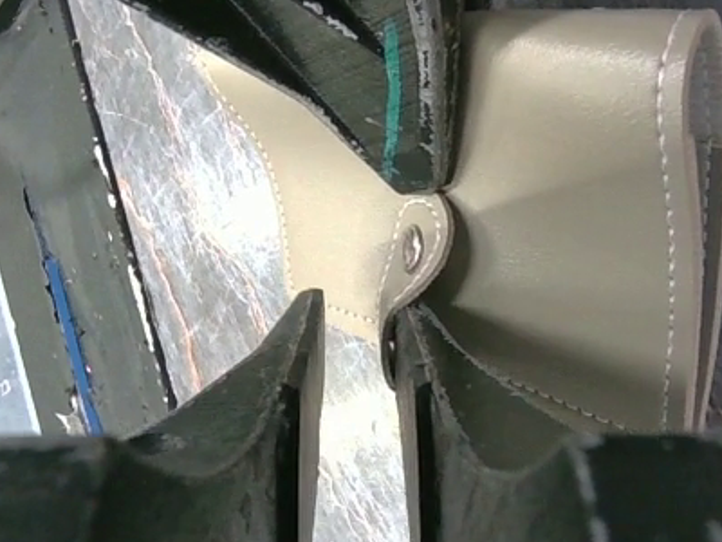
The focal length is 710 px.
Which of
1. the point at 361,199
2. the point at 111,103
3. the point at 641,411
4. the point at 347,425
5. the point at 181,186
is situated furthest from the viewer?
the point at 111,103

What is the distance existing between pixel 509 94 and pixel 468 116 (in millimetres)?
11

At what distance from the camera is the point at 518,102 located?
10.6 centimetres

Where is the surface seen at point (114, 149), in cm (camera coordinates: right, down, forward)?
(-8.8, -4.4, 25.0)

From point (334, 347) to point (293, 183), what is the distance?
0.05 meters

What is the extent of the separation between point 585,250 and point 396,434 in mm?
86

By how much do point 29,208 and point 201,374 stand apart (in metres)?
0.12

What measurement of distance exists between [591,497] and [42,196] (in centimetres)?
29.8

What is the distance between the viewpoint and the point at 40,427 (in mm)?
329

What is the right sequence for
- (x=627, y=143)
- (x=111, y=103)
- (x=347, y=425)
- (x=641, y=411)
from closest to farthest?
(x=627, y=143) < (x=641, y=411) < (x=347, y=425) < (x=111, y=103)

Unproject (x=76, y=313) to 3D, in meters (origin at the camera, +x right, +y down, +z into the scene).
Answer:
(-0.116, 0.017, 0.291)

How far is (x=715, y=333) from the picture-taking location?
0.11m

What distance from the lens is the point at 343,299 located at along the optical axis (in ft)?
0.52

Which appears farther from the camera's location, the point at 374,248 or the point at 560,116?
the point at 374,248

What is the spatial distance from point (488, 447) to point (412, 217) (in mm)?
69

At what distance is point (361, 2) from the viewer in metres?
0.10

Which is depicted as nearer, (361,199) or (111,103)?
(361,199)

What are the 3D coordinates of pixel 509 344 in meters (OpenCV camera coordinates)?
(0.027, 0.013, 0.131)

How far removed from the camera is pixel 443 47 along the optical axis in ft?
0.33

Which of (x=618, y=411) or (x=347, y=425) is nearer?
(x=618, y=411)

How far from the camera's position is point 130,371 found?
0.27 m

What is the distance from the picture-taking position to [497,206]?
0.12 metres

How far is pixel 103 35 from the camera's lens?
0.796 feet
